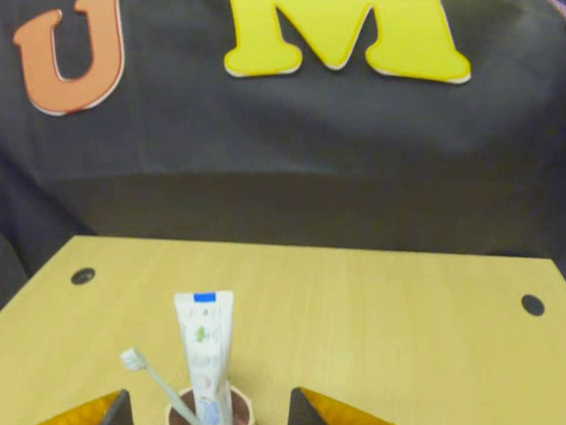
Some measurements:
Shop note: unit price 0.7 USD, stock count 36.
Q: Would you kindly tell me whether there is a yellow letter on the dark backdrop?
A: Yes, there is a yellow letter on the dark backdrop.
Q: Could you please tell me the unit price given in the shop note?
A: 0.7 USD
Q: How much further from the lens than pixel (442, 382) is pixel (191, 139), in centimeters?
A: 18.3 centimetres
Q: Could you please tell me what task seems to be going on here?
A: The gripper seems to be handling or approaching a cup of toothbrushing supplies on a table.
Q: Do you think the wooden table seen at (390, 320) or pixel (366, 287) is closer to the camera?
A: the wooden table seen at (390, 320)
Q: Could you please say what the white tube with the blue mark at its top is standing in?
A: In a cup
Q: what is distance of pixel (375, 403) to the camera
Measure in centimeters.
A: 29.9 centimetres
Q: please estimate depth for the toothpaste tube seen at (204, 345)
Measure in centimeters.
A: 20.9 centimetres
